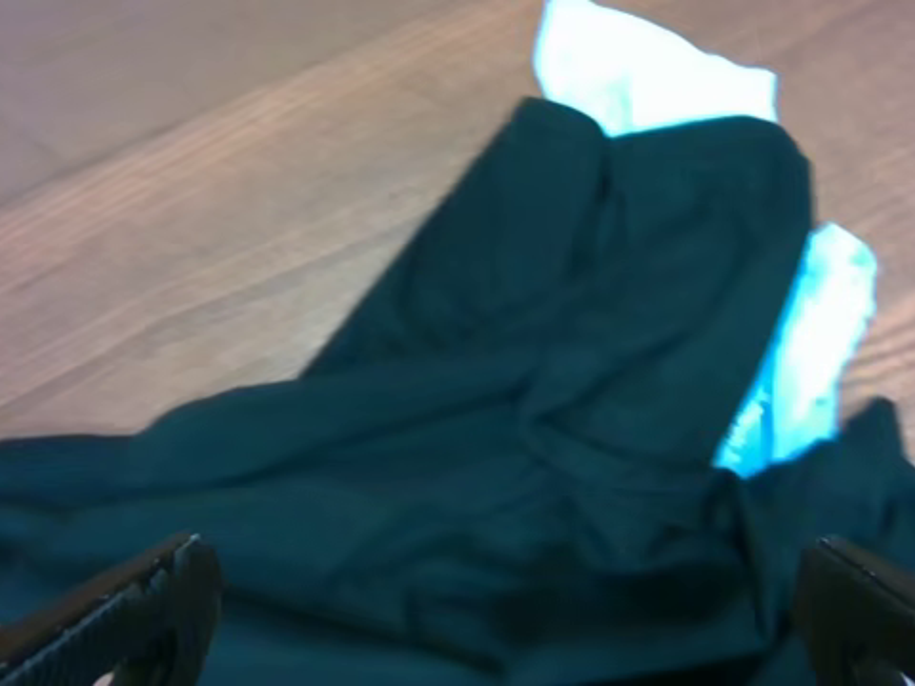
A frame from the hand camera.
**In a per-half count of items, which half's total, left or right, does the light blue garment near (622,69) not add to?**
left

**If the light blue garment near (622,69) were pushed a little toward the right edge of the frame, would it get farther from the centre?**
yes

